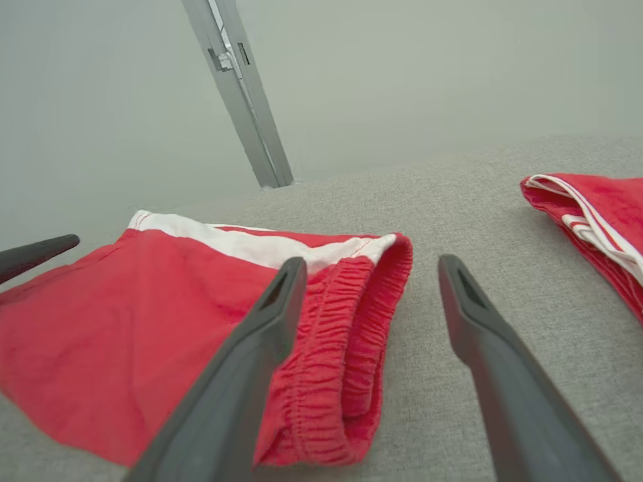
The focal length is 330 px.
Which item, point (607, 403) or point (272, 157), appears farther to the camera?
point (272, 157)

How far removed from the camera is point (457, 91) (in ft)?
1.892

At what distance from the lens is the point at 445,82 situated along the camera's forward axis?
0.570 meters

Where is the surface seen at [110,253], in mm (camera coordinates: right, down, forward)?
(-177, 10, 298)

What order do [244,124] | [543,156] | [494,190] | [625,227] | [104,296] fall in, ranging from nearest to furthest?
[625,227], [104,296], [494,190], [543,156], [244,124]

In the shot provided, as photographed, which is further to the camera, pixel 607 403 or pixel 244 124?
pixel 244 124

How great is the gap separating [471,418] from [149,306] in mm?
196

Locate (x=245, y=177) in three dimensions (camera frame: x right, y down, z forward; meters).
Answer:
(-0.158, -0.133, 0.717)

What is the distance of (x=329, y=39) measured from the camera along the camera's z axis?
0.549 m

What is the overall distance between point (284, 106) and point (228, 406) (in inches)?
24.62

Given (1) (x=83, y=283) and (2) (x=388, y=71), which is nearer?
(1) (x=83, y=283)

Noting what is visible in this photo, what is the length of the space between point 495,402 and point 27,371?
25.7cm

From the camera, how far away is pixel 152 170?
28.37 inches

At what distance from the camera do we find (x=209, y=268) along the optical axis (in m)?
0.231

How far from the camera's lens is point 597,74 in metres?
0.533

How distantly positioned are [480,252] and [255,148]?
551 mm

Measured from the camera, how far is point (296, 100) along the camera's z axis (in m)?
0.613

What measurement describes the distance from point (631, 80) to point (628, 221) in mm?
596

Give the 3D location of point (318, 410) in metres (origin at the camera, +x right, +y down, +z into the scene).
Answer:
(-0.001, 0.058, 0.114)

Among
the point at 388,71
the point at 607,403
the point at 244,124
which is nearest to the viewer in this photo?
the point at 607,403

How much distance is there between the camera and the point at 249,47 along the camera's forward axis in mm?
569

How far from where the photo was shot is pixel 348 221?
0.954 ft

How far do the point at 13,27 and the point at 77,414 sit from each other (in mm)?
712
